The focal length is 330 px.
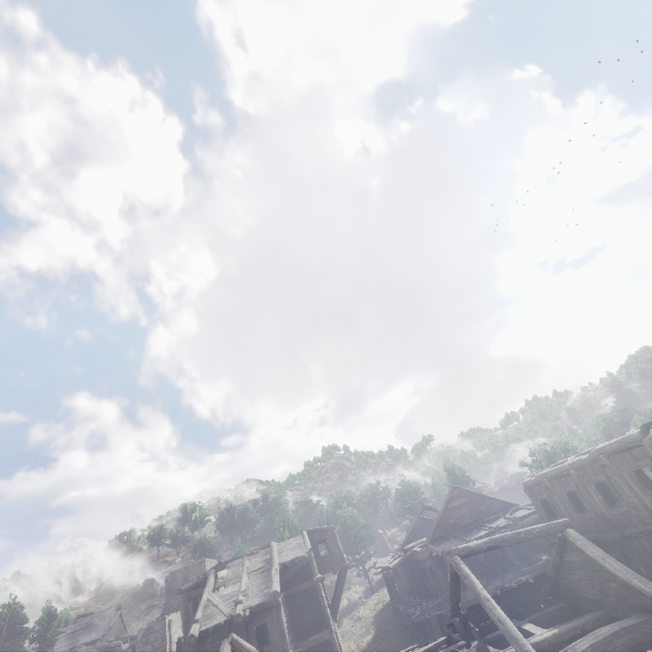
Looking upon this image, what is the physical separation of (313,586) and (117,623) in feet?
106

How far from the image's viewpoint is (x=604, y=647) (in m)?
9.84

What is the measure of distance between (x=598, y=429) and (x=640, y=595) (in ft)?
142

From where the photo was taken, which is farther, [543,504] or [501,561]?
[501,561]

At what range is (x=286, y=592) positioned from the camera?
846 inches

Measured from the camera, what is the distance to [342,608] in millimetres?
36000

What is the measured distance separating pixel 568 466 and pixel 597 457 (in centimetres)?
197

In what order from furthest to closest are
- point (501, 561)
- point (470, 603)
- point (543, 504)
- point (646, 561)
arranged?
point (501, 561) → point (470, 603) → point (543, 504) → point (646, 561)

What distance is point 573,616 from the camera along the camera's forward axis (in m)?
13.4

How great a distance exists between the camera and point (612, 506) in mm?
13781

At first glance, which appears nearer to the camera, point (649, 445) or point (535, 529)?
point (649, 445)

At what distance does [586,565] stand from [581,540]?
3.10 feet

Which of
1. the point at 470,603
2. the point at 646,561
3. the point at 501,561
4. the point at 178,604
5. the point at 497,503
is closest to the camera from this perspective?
the point at 646,561

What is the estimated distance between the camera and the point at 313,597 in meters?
23.1

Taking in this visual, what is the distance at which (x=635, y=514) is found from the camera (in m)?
13.0

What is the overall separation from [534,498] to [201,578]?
76.3ft

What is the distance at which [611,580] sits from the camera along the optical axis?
455 inches

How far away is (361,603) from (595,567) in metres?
31.8

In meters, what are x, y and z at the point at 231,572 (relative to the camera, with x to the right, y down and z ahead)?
(-6.64, 17.33, 22.97)

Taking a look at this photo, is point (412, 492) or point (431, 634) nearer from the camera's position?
point (431, 634)

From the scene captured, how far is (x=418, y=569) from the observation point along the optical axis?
1081 inches

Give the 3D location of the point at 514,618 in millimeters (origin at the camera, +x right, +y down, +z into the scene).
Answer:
(8836, 13694, 15242)

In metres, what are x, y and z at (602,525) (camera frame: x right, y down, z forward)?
(12.37, 8.91, 14.58)
